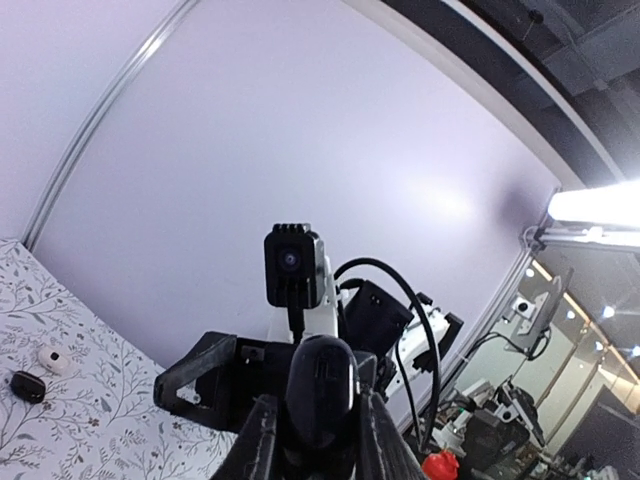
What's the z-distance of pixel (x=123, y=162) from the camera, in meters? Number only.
0.670
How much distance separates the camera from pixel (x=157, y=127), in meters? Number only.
0.676
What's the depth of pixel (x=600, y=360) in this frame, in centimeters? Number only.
320.3
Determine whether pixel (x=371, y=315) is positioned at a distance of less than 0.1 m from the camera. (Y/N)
N
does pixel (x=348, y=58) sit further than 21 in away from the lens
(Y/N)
Y
